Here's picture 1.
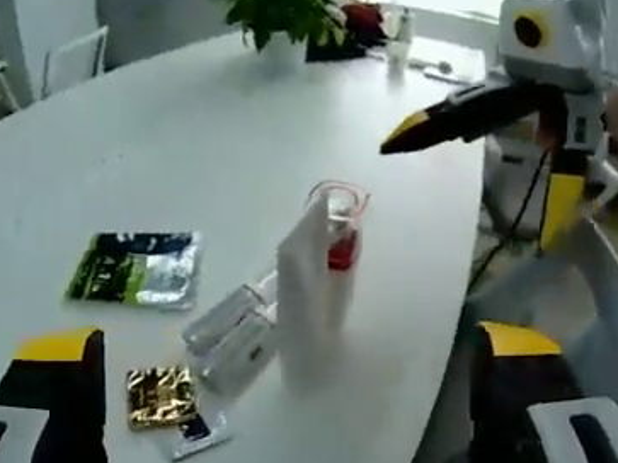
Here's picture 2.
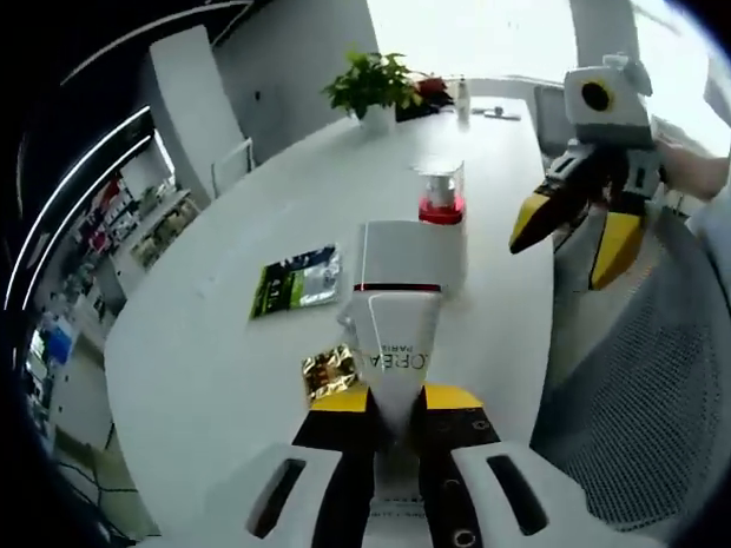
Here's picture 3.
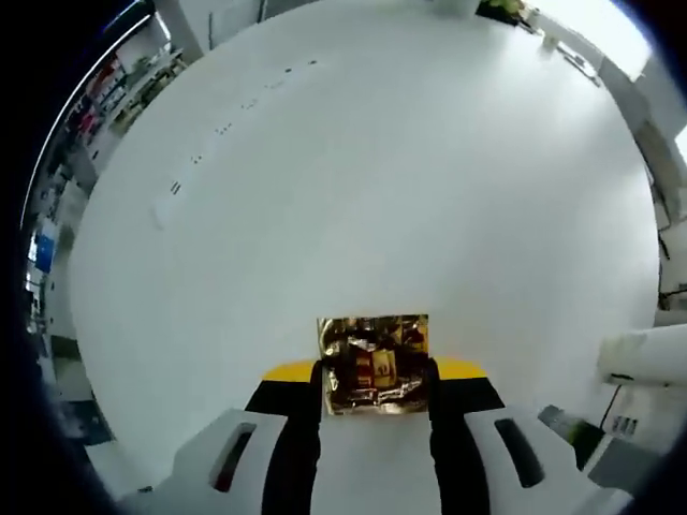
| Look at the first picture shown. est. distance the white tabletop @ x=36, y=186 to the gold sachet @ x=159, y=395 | 0.459 m |
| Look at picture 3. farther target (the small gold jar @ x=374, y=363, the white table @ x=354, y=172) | the white table |
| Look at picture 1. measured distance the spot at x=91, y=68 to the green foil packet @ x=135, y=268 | 1.157 m |
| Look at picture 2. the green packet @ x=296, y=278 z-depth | 0.378 m |
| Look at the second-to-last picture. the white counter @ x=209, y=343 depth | 0.344 m |
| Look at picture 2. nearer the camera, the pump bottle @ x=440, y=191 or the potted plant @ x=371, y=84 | the pump bottle |
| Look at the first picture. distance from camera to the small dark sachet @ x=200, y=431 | 0.261 m |
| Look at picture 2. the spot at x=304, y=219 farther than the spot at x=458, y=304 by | 0.237 m |
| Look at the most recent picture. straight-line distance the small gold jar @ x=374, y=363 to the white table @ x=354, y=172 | 0.126 m |
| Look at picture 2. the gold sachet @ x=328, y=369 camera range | 0.261 m |
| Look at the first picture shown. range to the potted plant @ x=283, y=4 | 0.812 m |
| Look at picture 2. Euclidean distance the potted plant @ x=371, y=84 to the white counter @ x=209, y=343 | 0.926 m |
